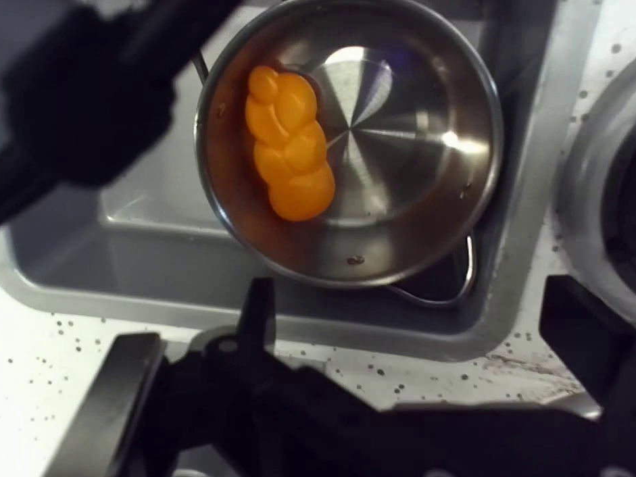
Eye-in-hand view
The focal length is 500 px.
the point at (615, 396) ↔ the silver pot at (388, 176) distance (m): 0.14
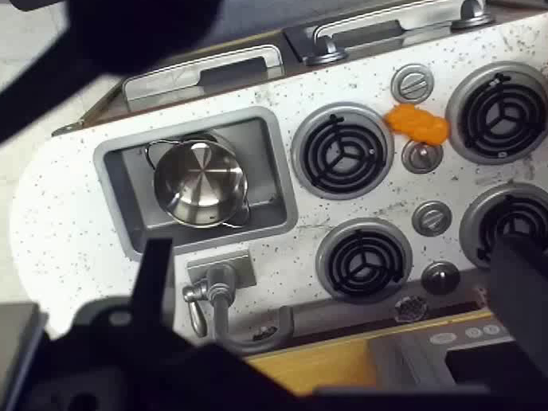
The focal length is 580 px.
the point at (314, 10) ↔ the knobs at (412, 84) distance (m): 0.59
